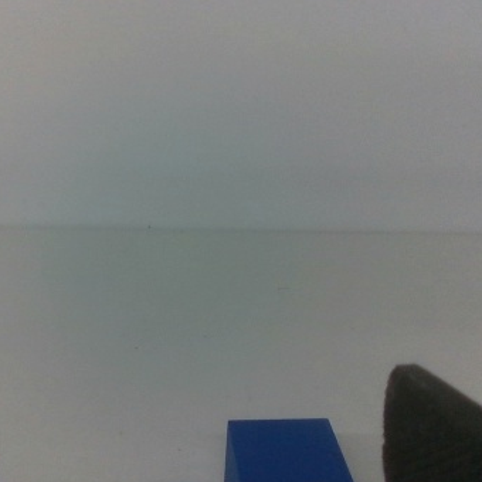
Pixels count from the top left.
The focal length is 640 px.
how much do i slide the jaws over and up or down so they're lined up on the small deep-blue cube -> 2.0 in to the right, then 4.7 in down
How far does the hand have to reach forward to get level with the small deep-blue cube? -> Roughly 5.4 in
